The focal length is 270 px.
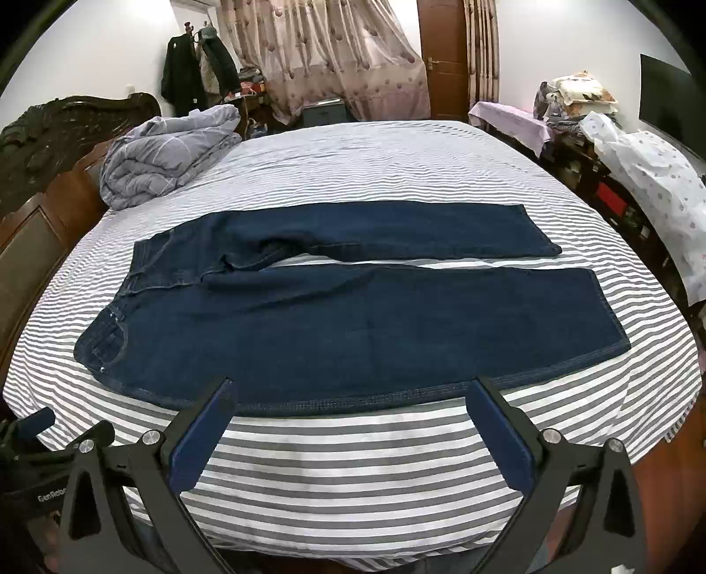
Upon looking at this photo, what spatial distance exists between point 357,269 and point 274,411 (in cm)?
21.9

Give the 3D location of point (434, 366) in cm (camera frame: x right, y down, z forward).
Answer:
(8.6, 7.4, 27.2)

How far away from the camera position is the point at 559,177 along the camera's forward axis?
4.899 ft

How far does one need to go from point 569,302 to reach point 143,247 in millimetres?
835

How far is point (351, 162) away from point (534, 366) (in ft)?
2.30

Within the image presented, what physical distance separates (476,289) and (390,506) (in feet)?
0.93

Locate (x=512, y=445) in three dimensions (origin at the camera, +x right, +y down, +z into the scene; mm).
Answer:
(50, 47, 65)

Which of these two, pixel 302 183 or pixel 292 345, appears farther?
pixel 302 183

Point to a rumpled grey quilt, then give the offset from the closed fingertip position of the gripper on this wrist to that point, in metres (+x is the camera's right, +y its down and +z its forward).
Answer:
(168, 155), offset (-0.695, -0.567, 0.591)

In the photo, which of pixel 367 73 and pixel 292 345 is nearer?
pixel 292 345

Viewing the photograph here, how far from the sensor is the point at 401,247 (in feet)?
1.31

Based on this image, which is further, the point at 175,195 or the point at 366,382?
the point at 175,195

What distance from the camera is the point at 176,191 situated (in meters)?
0.79

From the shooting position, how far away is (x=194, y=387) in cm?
27.1

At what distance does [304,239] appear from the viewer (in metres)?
0.41

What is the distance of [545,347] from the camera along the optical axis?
266mm

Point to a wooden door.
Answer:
[441,58]

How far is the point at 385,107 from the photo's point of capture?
272.1 cm

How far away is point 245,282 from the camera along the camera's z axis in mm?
371

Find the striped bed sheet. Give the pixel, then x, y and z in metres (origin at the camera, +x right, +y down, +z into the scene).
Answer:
(353, 459), at (0.000, 0.146, 0.210)
